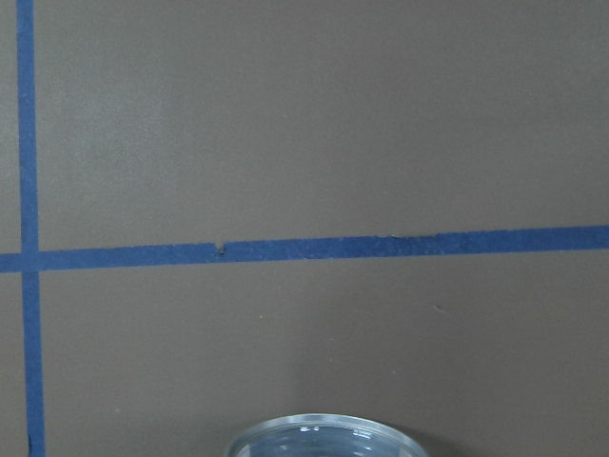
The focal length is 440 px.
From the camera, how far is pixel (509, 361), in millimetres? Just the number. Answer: 193
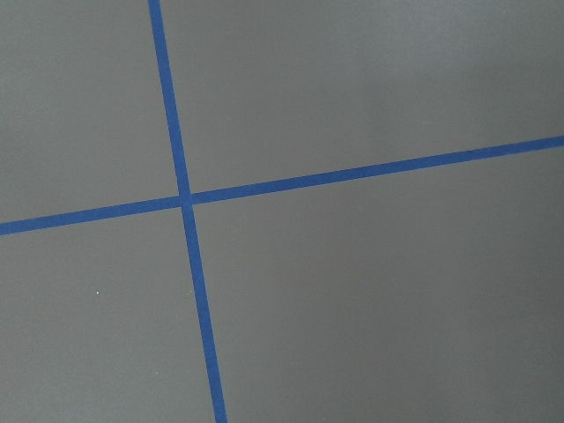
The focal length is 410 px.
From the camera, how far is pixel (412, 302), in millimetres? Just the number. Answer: 378
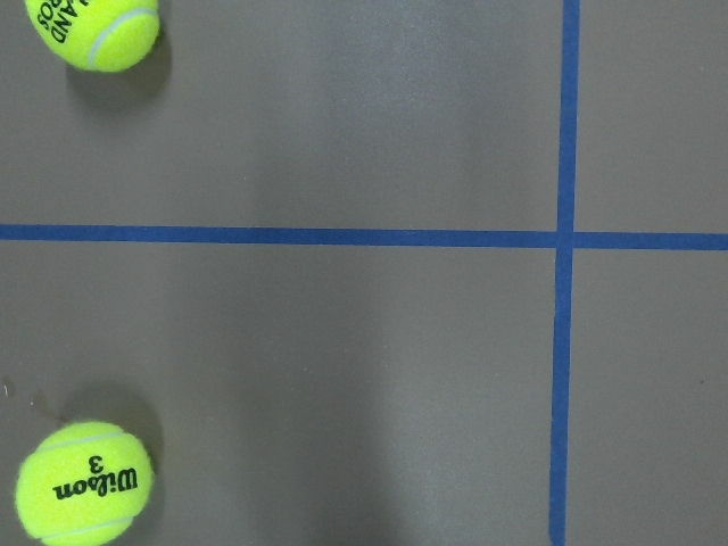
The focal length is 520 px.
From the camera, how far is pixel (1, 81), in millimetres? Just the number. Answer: 337
